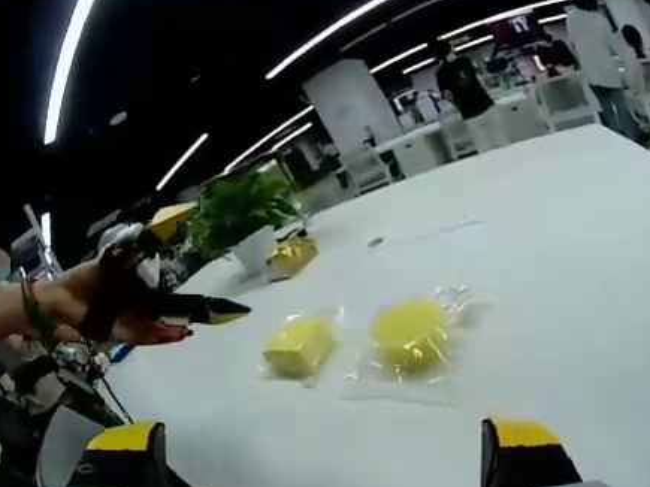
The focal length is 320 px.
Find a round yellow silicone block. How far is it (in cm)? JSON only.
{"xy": [411, 338], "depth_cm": 30.9}
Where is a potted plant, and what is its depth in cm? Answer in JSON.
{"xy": [241, 206], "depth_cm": 93.6}
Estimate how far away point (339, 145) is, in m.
5.275
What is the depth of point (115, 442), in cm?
7.4
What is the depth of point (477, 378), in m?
0.261
